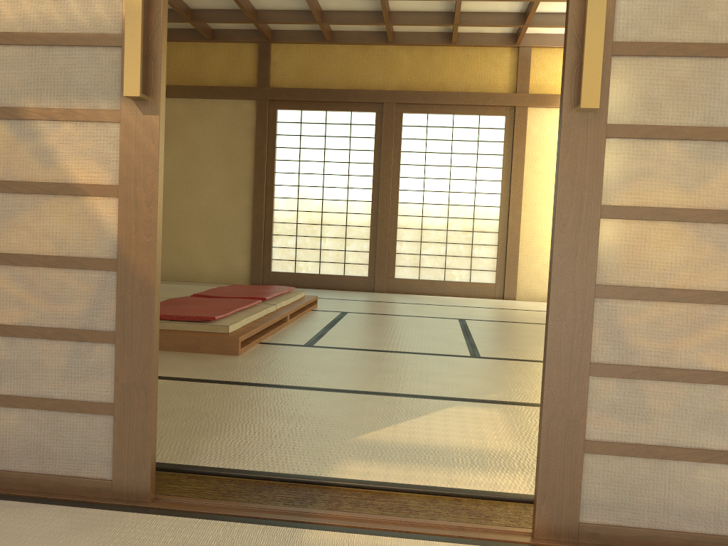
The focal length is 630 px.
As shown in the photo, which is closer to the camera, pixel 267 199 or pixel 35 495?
pixel 35 495

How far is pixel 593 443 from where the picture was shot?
145 centimetres

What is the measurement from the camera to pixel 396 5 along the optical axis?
6447 millimetres

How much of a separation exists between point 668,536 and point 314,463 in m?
0.95

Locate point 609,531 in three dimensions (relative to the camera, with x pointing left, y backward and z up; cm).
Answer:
(-57, -145, -60)

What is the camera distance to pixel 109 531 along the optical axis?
1.41 metres

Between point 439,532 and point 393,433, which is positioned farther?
point 393,433

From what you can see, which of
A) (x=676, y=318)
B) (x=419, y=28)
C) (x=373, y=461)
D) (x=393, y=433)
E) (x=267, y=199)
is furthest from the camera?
(x=267, y=199)

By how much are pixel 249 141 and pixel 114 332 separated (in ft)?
20.8

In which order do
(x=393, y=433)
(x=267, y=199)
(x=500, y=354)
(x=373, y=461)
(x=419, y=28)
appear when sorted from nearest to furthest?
(x=373, y=461)
(x=393, y=433)
(x=500, y=354)
(x=419, y=28)
(x=267, y=199)

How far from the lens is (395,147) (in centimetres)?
741

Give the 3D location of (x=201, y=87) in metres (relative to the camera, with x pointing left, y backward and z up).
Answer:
(1.95, -7.55, 2.23)

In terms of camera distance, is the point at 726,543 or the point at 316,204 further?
the point at 316,204

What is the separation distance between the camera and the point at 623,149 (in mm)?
1412

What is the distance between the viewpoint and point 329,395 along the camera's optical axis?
8.76 feet

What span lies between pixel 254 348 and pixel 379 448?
1.73 metres

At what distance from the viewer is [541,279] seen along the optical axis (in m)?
7.34

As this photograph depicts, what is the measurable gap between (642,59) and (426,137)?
240 inches

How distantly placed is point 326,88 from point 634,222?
255 inches

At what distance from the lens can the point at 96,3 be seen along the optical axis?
1.52 metres

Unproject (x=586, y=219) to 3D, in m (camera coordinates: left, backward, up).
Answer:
(-0.50, -1.42, 0.12)

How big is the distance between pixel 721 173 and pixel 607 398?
1.84 feet

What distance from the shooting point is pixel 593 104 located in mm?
1360
